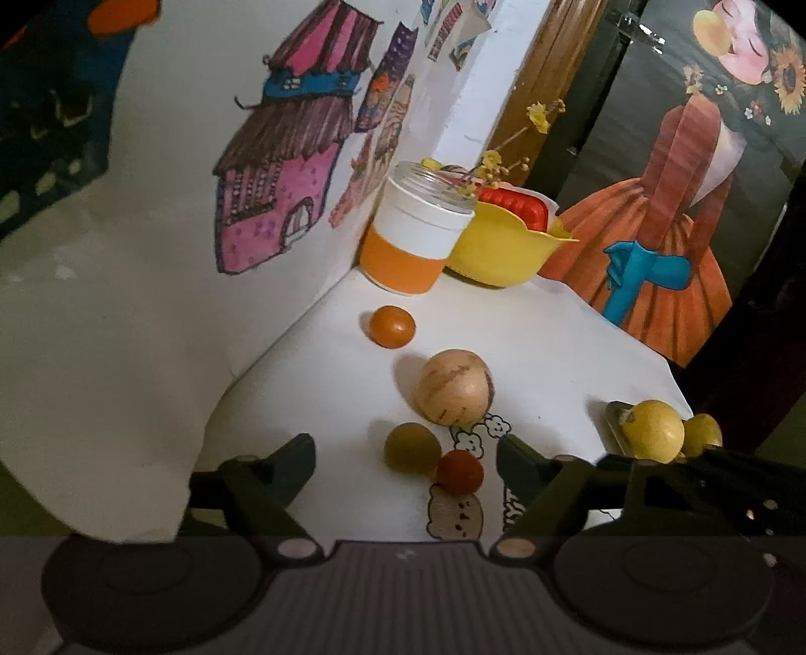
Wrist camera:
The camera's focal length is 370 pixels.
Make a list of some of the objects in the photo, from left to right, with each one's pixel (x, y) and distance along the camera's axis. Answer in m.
- orange ball: [391, 327]; 0.260 m
- wooden ball: [411, 448]; 0.179 m
- white and orange jar: [419, 218]; 0.293 m
- wooden ball: [454, 387]; 0.208 m
- orange ball: [459, 472]; 0.179 m
- yellow flower branch: [489, 171]; 0.319 m
- yellow bowl: [496, 248]; 0.373 m
- yellow fruit: [653, 430]; 0.250 m
- yellow fruit: [700, 430]; 0.276 m

